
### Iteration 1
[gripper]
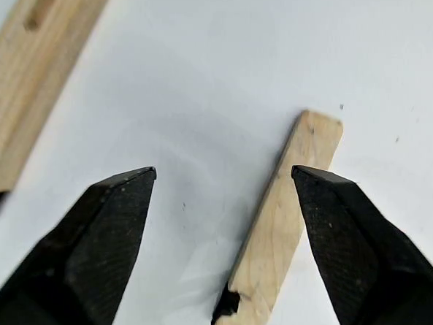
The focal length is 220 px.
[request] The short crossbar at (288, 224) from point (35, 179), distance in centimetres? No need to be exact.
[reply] About 16 cm

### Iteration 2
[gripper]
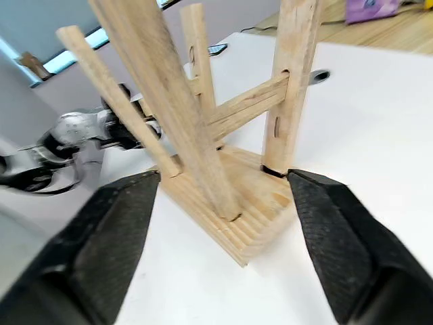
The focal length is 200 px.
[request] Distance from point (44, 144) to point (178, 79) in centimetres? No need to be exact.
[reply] About 42 cm
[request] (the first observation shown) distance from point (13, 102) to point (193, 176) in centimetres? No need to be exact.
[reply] About 11 cm
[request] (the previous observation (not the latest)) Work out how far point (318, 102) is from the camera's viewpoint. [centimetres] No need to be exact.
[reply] About 14 cm
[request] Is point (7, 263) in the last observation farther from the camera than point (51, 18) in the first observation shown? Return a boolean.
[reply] True
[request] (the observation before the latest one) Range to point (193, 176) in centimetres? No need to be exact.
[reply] About 14 cm
